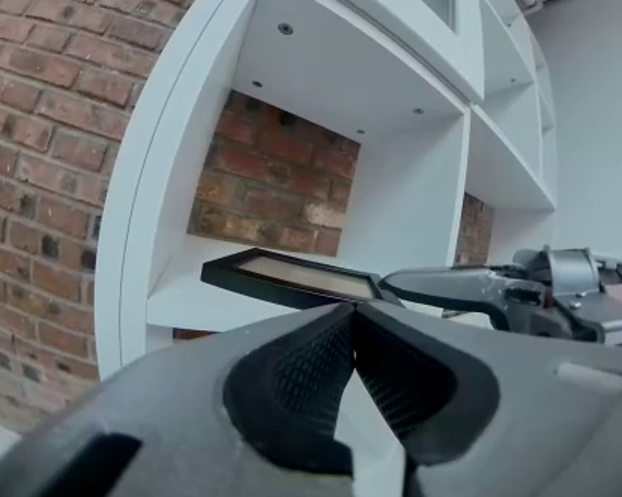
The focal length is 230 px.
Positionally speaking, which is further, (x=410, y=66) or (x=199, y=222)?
(x=199, y=222)

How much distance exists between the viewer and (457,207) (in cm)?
21.5

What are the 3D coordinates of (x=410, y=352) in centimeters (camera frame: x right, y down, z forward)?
(3.2, 3.7, 7.3)

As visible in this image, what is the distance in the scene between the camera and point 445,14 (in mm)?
146

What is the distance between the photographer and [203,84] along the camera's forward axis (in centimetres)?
10.5

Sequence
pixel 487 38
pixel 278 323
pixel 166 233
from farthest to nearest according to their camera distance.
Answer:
pixel 487 38 → pixel 166 233 → pixel 278 323

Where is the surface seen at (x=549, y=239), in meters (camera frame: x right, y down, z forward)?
(0.785, 0.019, 0.519)

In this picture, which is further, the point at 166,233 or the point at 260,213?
the point at 260,213

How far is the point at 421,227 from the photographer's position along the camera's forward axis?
25.4cm

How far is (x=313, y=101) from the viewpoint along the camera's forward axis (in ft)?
0.91

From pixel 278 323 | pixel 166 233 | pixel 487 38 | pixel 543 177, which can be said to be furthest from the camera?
pixel 543 177

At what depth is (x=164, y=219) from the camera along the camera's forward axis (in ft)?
0.43

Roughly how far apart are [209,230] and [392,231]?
31.3cm

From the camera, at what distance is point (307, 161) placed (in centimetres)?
44.2

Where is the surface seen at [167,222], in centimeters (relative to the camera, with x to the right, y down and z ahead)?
(-9.6, -1.3, 14.4)

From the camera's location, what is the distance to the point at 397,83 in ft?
0.61

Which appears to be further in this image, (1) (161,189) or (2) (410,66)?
(2) (410,66)

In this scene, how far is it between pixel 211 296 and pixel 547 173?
976 millimetres

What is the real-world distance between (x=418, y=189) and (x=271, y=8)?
0.26m

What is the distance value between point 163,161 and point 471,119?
0.34 metres

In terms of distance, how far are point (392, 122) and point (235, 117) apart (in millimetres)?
285

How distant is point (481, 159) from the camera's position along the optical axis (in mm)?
339

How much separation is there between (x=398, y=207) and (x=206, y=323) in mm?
260
